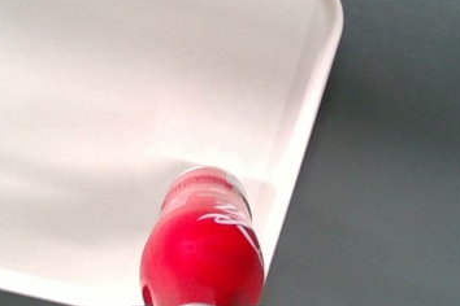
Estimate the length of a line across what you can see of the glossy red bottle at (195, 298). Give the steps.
Real size ≈ 3.8 cm
Edge pixels: (144, 298), (259, 298)
Apparent size = 259 - 144 = 115 px
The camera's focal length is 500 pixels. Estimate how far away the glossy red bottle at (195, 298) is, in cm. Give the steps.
Depth = focal length * real size / apparent size = 500 * 3.8 / 115 = 16.5 cm
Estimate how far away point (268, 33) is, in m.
0.347
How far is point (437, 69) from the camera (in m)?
0.365
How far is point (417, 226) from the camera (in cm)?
38.5
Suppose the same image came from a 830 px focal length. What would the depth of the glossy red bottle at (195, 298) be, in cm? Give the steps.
Depth = focal length * real size / apparent size = 830 * 3.8 / 115 = 27.4 cm
